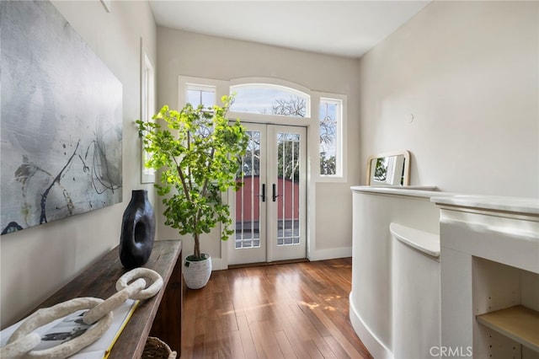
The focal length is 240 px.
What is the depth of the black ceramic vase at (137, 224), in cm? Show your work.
Edge pixels: (141, 189), (134, 268)
True size ≈ 39.1 cm
Size in the image = sqrt((141 - 134)^2 + (268 - 189)^2) = 79 px
Depth = focal length * true size / size in the image = 240 * 39.1 / 79 = 118.8 cm
